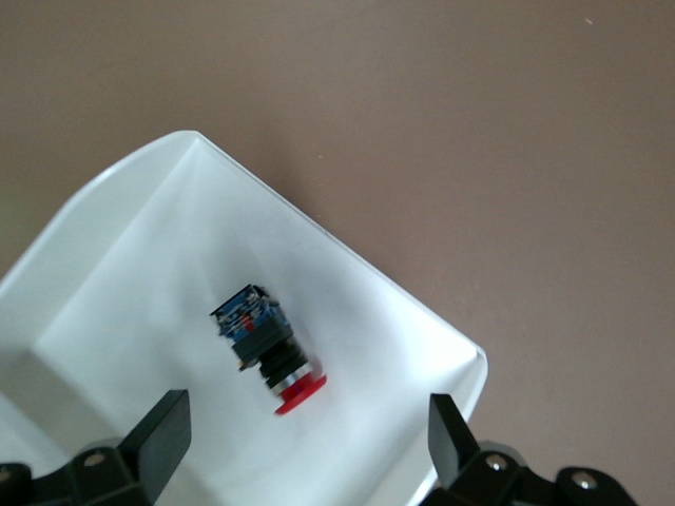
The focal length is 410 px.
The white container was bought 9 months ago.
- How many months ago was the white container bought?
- 9 months
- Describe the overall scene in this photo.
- A white plastic container sits on a plain brown surface, and a small device with a red cap, a black body and a blue section lies inside it. Two black gripper fingers reach in from the bottom edge of the picture.
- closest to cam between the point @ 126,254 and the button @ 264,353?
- The button
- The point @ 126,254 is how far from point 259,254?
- About 102mm
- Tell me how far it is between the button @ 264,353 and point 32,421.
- About 178mm
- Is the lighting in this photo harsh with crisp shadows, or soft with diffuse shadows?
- Soft, with diffuse shadows
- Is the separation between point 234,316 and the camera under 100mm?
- No
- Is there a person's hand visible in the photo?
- No, there isn't.
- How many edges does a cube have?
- 12 edges
